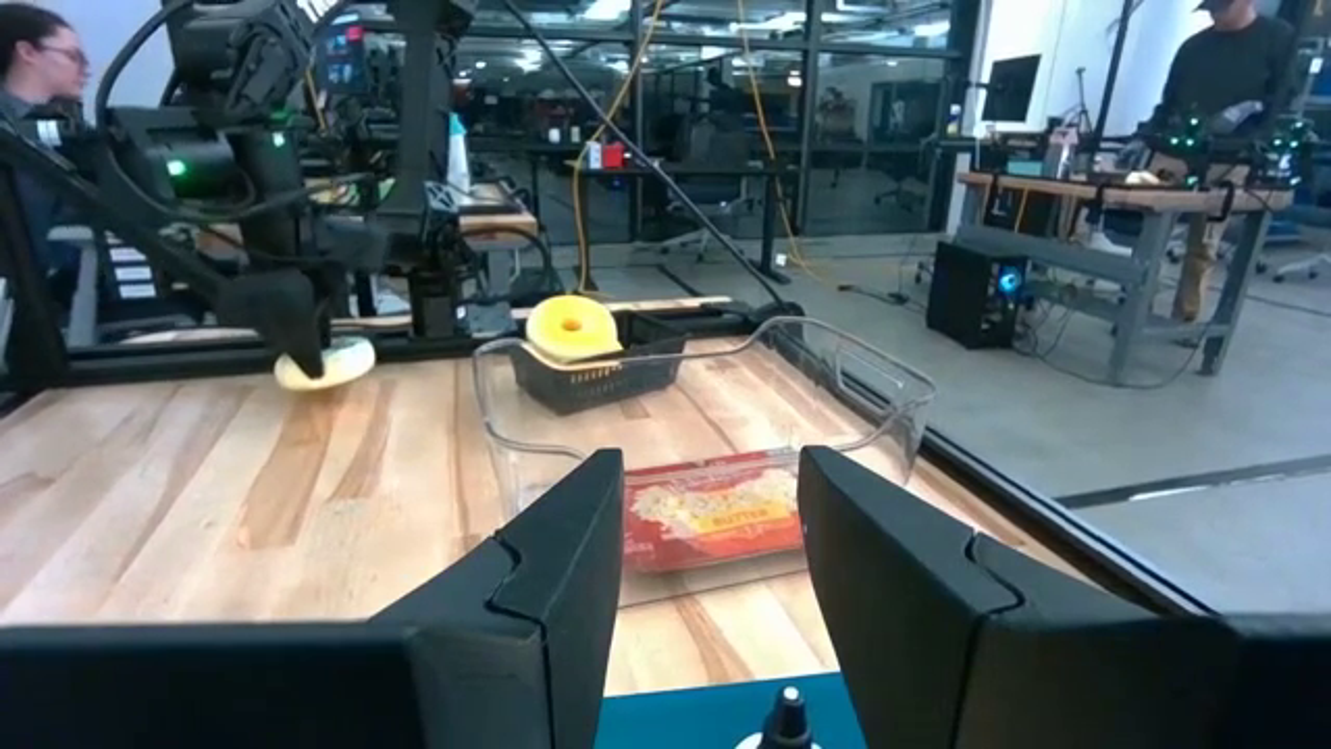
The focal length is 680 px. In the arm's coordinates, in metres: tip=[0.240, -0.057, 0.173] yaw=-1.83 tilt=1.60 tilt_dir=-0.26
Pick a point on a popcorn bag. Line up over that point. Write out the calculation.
Popcorn bag: pixel (710, 508)
Where the gripper would land: below the image
Error right in the image ~ 0.014 m
Error up in the image ~ 0.266 m
Image right, in the arm's axes = (cos(yaw), sin(yaw)) = (cos(-1.83), sin(-1.83)) = (-0.256, -0.967)
Image up, in the arm's axes = (-sin(yaw), cos(yaw)) = (0.967, -0.256)
Move = error right * image right + error up * image up = 0.014 * (-0.256, -0.967) + 0.266 * (0.967, -0.256) = (0.254, -0.082) m
New position = tip + move = (0.240, -0.057) + (0.254, -0.082) = (0.494, -0.139) m
Length of the move = sqrt(0.254**2 + (-0.082)**2) = 0.267 m
Lined up already (within 0.02 m)? 0.267 >= 0.02, so no
